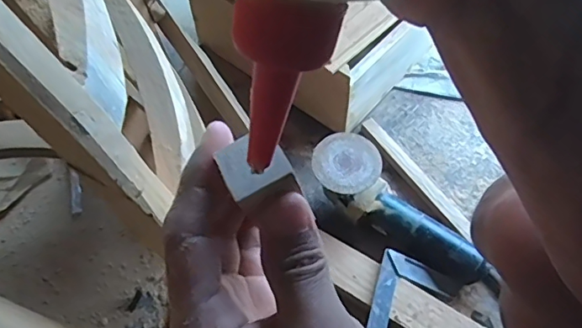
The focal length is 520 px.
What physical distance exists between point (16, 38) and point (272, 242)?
0.12 m

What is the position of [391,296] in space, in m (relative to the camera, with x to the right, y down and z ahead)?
(0.134, 0.177, 0.698)

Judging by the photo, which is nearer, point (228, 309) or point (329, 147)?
point (228, 309)

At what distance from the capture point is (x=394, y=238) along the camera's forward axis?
0.75m

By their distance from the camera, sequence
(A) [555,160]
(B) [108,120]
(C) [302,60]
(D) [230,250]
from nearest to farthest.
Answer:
1. (C) [302,60]
2. (A) [555,160]
3. (B) [108,120]
4. (D) [230,250]

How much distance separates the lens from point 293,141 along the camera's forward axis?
87.1 centimetres

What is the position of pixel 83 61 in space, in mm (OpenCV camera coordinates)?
(-83, -41, 210)

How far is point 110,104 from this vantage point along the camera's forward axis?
8.51 inches

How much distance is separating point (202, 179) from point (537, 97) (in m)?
0.12

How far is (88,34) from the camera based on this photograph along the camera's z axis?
21.8cm

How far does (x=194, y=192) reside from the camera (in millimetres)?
194

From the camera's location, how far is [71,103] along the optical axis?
194 millimetres

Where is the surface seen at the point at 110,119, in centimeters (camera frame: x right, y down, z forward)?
(-7.4, -1.9, 21.5)

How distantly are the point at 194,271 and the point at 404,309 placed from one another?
1.822 ft

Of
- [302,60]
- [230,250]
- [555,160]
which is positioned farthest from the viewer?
[230,250]

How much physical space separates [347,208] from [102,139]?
57.8 cm

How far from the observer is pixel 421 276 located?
723 mm

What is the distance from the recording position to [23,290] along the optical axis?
2.443 feet

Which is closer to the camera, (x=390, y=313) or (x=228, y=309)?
(x=228, y=309)

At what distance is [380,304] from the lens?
0.69m

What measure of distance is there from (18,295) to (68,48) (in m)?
0.64

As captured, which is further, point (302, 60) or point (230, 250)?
point (230, 250)

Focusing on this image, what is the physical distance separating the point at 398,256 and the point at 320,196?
0.537ft
